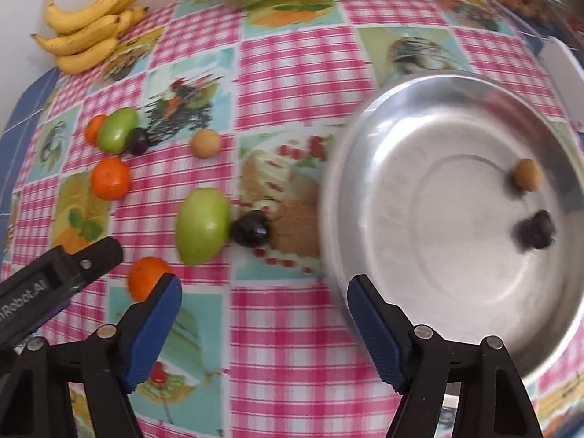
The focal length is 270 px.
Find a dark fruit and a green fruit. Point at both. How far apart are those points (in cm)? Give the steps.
Dark fruit: at (251, 230), depth ≈ 17.0 cm
Green fruit: at (202, 232), depth ≈ 16.7 cm
Gap across the image ≈ 3.1 cm
Depth gap = 17.0 - 16.7 = 0.3 cm
Straight-line distance = √(gap across the image² + depth gap²) = √(3.1² + 0.3²) = 3.1 cm
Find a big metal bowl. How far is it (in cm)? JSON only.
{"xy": [422, 206], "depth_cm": 16.6}
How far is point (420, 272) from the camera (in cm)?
15.3
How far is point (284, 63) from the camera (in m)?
0.24
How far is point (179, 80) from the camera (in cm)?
27.1
